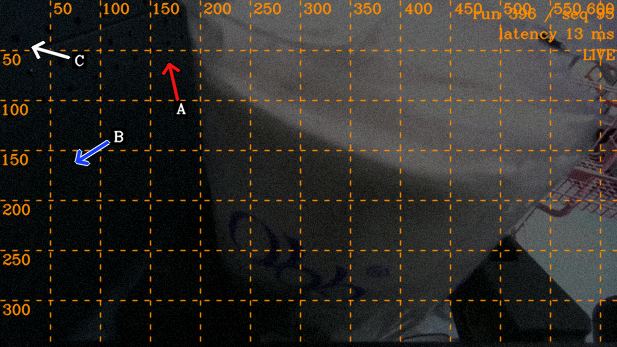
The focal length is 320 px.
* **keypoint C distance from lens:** 9.3 inches
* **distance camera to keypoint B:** 9.1 inches
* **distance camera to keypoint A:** 13.3 inches
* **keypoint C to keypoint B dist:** 3.7 inches
